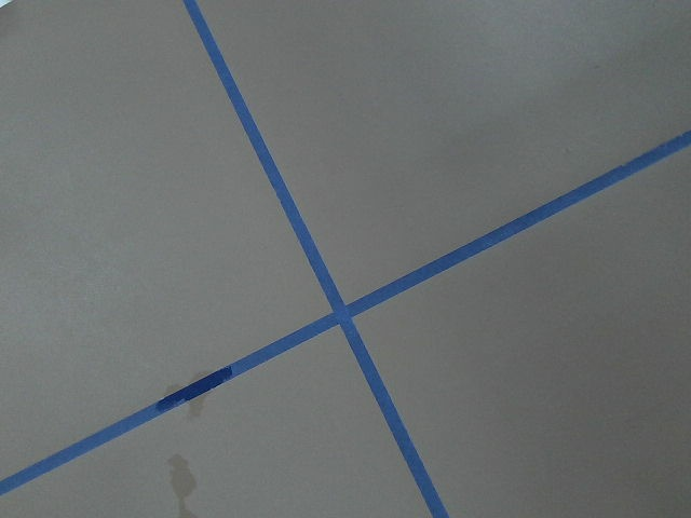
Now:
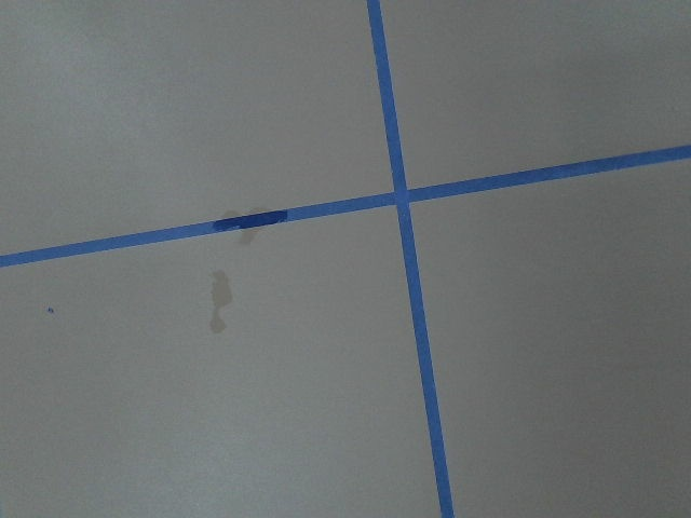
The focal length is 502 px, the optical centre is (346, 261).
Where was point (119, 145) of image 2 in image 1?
[41, 353]
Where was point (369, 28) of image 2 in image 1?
[262, 168]
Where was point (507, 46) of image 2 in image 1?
[394, 145]
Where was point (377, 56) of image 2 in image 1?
[276, 190]
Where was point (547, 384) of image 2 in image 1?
[564, 466]
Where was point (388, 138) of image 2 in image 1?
[310, 262]
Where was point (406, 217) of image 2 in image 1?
[353, 333]
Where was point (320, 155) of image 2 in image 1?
[248, 300]
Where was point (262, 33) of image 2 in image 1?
[162, 203]
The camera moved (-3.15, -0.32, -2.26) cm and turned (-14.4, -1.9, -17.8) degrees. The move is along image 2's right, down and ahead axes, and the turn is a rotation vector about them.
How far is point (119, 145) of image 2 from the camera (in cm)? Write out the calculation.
Same point in image 1: (41, 353)
Lens distortion: small
With the camera's turn undone = (41, 353) rotated by (14.4, 1.9, 17.8) degrees = (67, 133)
Disparity in x = 67 − 119 = -52 px
Pixels from centre = 67 − 346 = -279 px
Depth = (focal length × move right − pixels from centre × move ahead) ÷ disparity = (502 × (-3.15) − (-279) × (-2.26)) ÷ (-52) = (-1581.3 − 630.54) ÷ (-52) = -2211.84 ÷ (-52) = 42.5 cm
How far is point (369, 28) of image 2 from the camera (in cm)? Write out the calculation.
Same point in image 1: (262, 168)
Lens distortion: small
With the camera's turn undone = (262, 168) rotated by (14.4, 1.9, 17.8) degrees = (328, 9)
Disparity in x = 328 − 369 = -41 px
Pixels from centre = 328 − 346 = -18 px
Depth = (focal length × move right − pixels from centre × move ahead) ÷ disparity = (502 × (-3.15) − (-18) × (-2.26)) ÷ (-41) = (-1581.3 − 40.68) ÷ (-41) = -1621.98 ÷ (-41) = 39.6 cm
